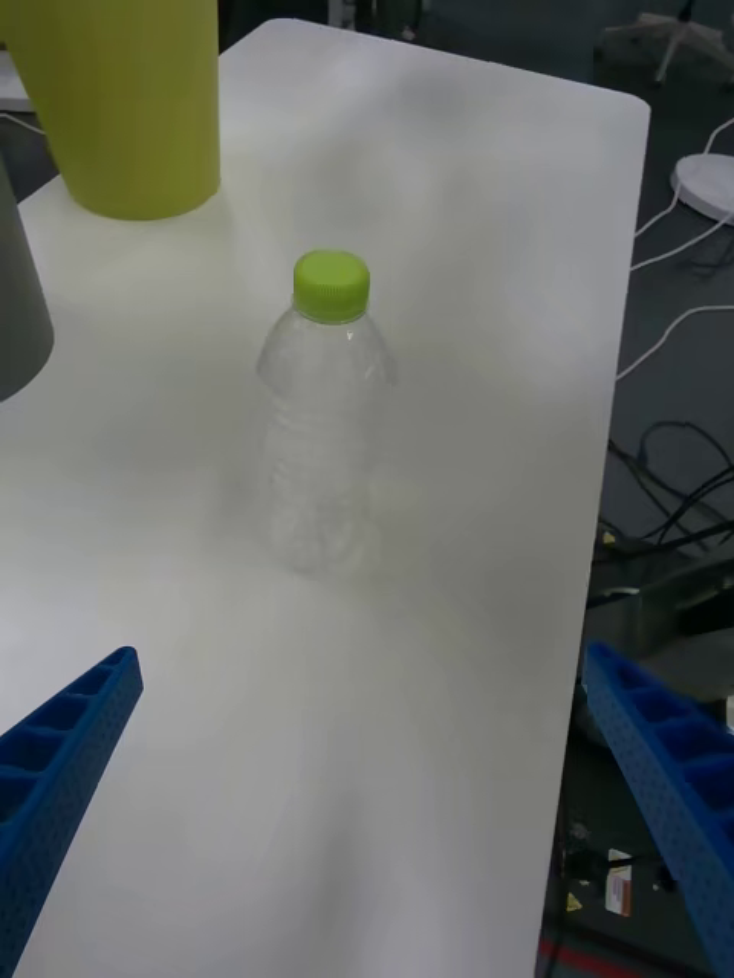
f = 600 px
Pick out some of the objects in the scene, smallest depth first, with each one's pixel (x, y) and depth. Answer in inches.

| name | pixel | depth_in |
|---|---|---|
| clear plastic bottle | [326, 367] | 10.0 |
| yellow-green bin | [124, 93] | 19.7 |
| black cable | [639, 859] | 30.6 |
| black cable | [644, 471] | 57.3 |
| black cable | [630, 465] | 57.8 |
| black cable | [643, 456] | 58.5 |
| white chair base | [702, 38] | 115.4 |

